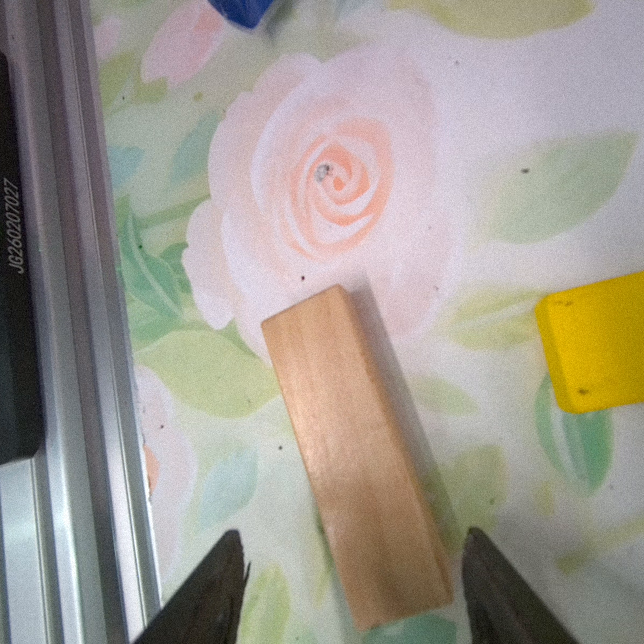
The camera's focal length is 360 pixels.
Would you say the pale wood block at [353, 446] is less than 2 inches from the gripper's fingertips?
Yes

